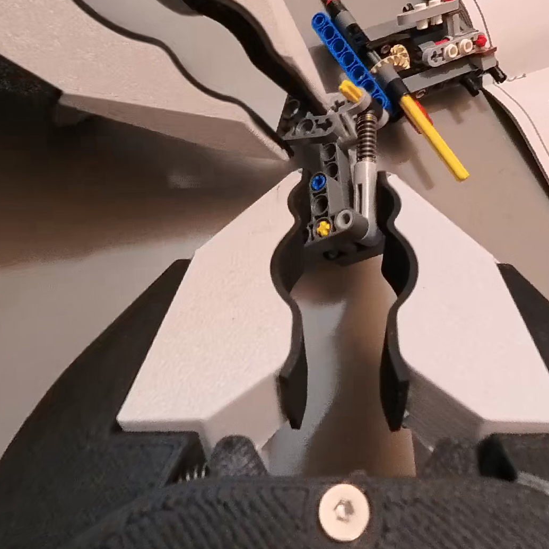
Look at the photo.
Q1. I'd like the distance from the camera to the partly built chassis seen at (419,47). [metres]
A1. 0.170 m

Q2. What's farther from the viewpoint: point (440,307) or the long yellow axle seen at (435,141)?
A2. The long yellow axle seen at (435,141)

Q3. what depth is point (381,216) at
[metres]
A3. 0.124 m

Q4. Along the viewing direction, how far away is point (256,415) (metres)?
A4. 0.075 m

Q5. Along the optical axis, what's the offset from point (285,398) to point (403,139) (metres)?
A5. 0.097 m

